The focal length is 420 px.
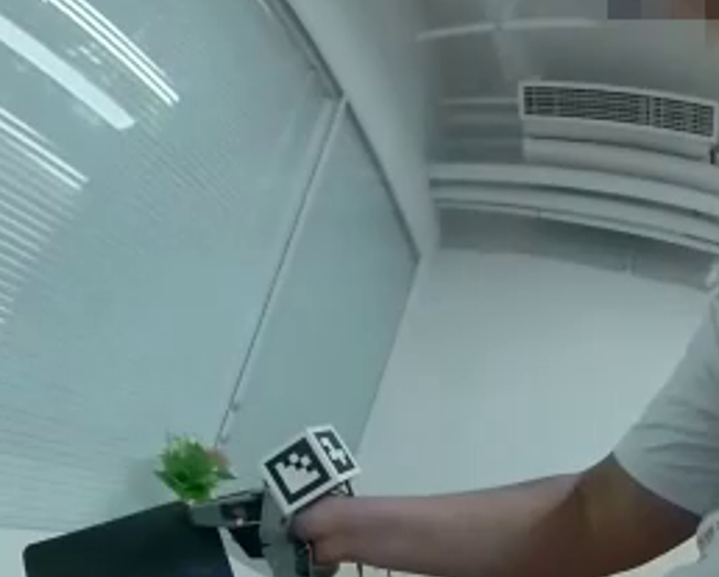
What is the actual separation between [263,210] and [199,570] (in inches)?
43.33

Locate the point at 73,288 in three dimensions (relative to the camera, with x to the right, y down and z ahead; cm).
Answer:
(-56.0, -3.5, 74.0)

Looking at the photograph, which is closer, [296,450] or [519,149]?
[296,450]

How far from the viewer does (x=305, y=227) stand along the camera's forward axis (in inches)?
61.03

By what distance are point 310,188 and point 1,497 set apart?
134.4cm

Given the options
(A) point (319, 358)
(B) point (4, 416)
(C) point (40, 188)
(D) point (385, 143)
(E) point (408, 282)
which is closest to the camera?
(B) point (4, 416)

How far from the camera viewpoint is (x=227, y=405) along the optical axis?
1.188 m

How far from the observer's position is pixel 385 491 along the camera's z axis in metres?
2.096

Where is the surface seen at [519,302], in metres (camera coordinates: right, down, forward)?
(0.922, 0.050, 2.568)

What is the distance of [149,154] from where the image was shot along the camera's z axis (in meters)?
0.927

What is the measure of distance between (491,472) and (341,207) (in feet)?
4.828

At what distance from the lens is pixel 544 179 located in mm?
2441

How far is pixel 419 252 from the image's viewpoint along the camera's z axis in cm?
263.5

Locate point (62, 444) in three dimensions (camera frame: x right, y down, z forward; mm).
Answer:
(-609, 294, 684)

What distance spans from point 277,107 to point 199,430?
3.409 ft

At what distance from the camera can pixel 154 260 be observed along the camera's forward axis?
94.0 cm

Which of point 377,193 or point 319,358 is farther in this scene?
point 377,193

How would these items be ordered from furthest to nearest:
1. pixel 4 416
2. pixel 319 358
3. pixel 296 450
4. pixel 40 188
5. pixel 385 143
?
pixel 385 143
pixel 319 358
pixel 40 188
pixel 4 416
pixel 296 450

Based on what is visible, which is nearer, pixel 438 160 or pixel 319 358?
pixel 319 358

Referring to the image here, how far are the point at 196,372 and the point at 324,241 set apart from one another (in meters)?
0.795

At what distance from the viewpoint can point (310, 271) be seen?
1.596 meters

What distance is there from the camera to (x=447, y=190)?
2.690m

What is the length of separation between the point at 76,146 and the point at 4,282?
0.318 meters
